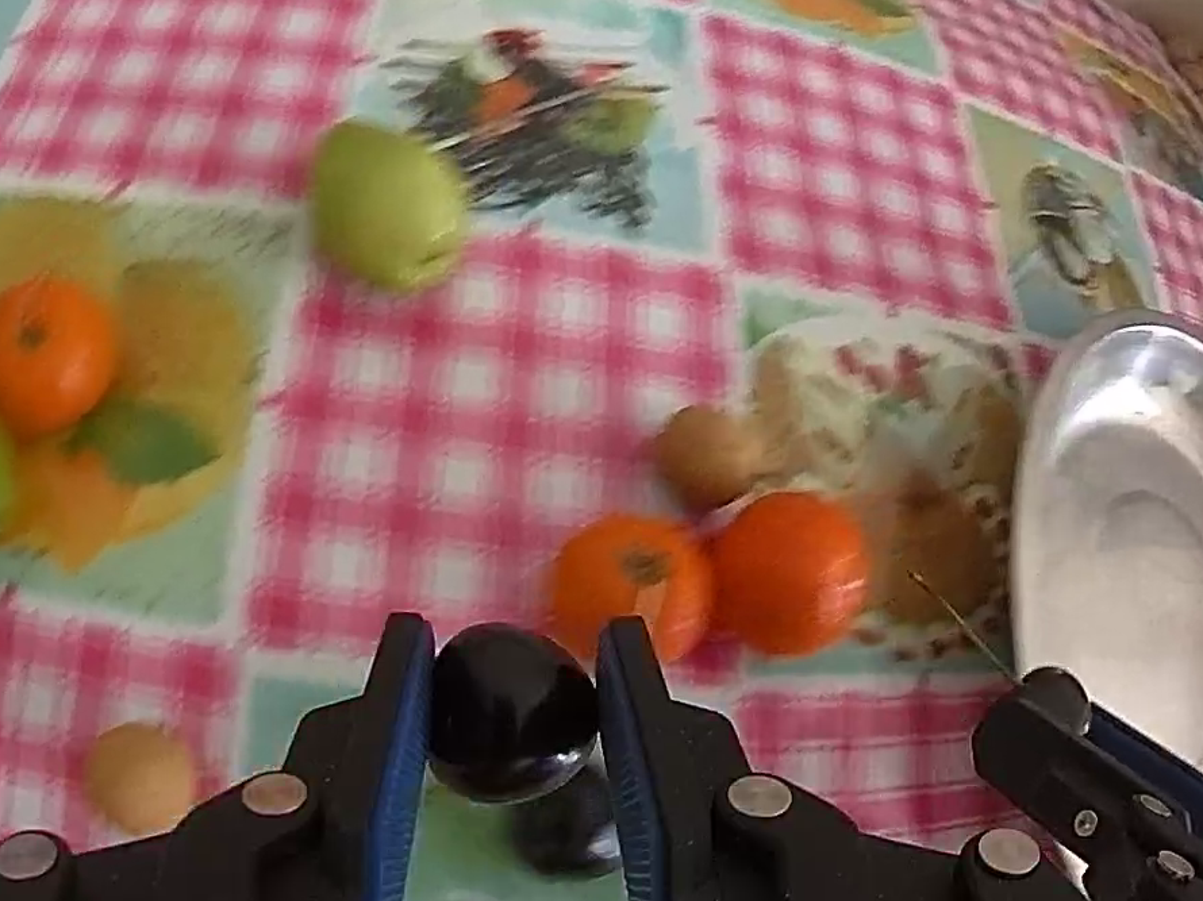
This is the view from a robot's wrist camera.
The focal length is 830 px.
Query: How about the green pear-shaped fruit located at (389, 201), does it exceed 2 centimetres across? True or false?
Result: true
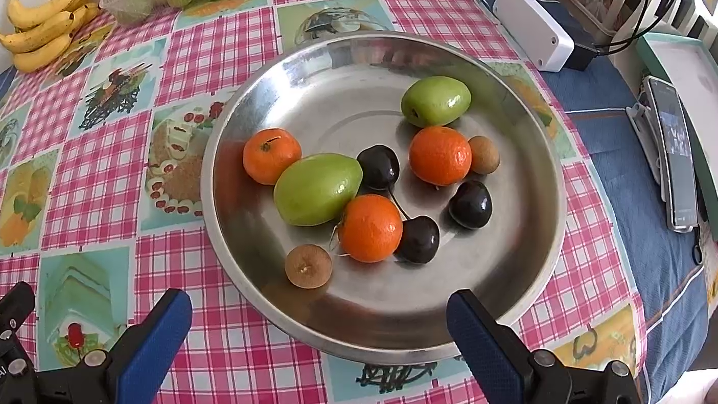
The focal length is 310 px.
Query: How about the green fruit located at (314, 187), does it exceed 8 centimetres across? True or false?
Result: false
